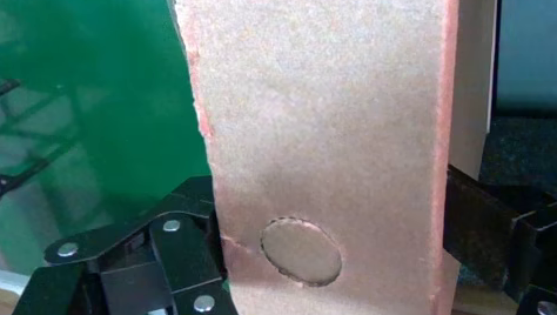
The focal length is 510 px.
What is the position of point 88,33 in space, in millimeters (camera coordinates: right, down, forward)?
(-436, -287, 1192)

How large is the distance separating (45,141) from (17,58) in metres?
0.27

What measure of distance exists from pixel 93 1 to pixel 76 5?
0.05 meters

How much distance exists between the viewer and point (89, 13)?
1.15m

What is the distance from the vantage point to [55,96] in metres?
1.37

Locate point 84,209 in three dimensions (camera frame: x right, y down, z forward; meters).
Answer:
(-0.616, 0.166, 1.662)

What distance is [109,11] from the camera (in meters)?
1.13

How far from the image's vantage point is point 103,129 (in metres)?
1.38

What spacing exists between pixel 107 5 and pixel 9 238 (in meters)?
1.23

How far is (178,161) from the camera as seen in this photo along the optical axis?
1.34 m

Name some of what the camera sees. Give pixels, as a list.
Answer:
- small box [323, 29]

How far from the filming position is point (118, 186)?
1.51m

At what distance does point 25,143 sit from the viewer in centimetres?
156.1

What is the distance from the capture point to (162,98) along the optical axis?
4.010ft
